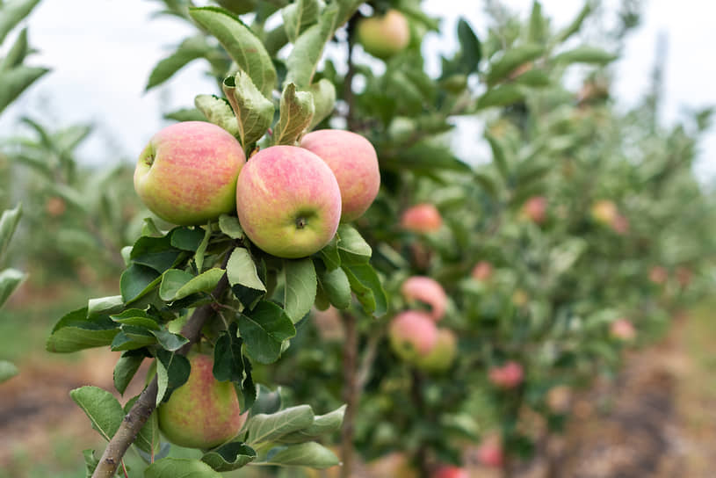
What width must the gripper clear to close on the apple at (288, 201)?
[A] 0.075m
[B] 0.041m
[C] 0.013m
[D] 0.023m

[A] 0.075m

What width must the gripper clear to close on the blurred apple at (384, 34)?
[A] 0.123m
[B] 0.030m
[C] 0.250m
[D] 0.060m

[D] 0.060m

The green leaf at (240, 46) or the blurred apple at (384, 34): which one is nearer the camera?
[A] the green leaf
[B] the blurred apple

[A] the green leaf

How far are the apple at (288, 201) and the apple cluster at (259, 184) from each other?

0.023m

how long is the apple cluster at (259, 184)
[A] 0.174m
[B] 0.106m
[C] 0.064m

[A] 0.174m

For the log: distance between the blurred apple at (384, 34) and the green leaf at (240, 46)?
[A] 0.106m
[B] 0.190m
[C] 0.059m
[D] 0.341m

[D] 0.341m

